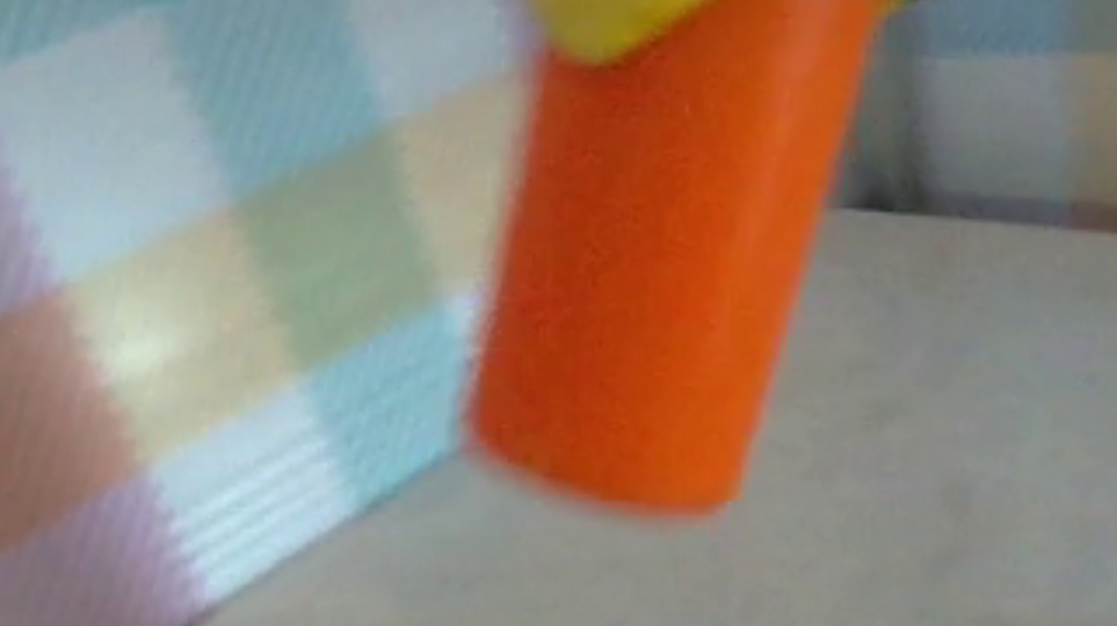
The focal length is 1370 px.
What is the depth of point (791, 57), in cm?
20.0
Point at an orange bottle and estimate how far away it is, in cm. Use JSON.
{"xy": [676, 172], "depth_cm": 20.4}
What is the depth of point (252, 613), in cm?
62.7
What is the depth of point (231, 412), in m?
0.627
